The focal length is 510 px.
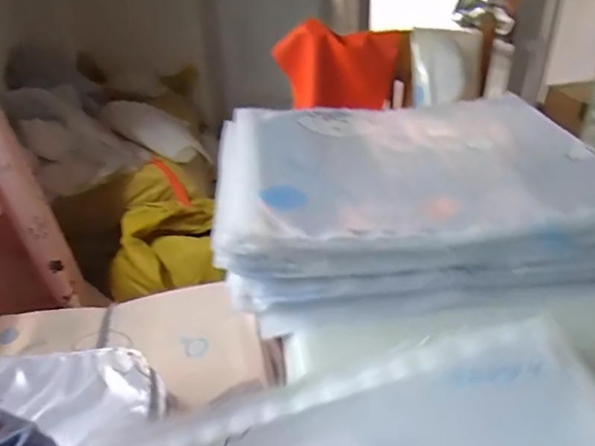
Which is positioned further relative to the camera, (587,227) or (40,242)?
(40,242)

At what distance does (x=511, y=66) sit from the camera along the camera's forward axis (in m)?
2.63

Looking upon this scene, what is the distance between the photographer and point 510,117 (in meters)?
0.74

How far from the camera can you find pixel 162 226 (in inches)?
59.76

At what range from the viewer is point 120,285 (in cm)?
153.6

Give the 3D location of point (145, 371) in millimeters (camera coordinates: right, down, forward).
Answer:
(-246, 240, 834)

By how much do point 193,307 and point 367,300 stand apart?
0.74 meters

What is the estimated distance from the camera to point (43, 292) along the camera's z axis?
140.1 centimetres

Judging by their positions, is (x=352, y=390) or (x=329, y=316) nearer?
(x=352, y=390)

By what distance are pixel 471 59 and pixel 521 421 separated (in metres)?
0.82

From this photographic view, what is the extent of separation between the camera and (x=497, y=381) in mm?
445

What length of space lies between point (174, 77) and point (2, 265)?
1.10m

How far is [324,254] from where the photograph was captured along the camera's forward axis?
54.7 cm

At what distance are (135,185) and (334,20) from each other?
4.569 ft

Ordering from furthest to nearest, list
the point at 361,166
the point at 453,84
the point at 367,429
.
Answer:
the point at 453,84
the point at 361,166
the point at 367,429

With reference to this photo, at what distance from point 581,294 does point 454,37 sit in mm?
644

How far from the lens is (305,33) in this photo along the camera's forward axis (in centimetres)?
102.3

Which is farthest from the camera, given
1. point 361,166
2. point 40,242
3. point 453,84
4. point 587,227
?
point 40,242

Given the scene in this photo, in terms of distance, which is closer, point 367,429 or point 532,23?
point 367,429

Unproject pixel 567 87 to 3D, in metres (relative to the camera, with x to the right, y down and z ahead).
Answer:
(1.305, -0.656, 2.458)

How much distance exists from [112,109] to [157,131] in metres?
0.18

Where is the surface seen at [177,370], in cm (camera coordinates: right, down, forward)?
(-24.5, 29.9, 104.8)

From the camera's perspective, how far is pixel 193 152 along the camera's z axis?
69.07 inches
